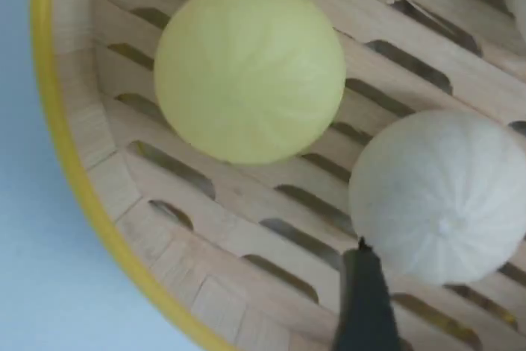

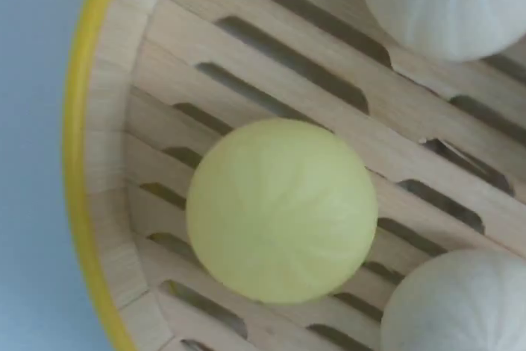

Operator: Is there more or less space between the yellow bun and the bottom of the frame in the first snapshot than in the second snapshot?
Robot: More.
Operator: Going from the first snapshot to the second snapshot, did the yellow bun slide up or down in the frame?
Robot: Down.
